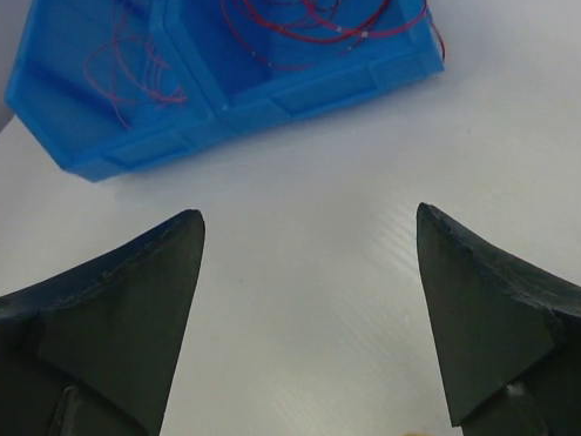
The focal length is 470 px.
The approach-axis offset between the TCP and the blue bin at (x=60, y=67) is 0.221 metres.
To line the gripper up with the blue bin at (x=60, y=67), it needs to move 0.212 metres to the left.
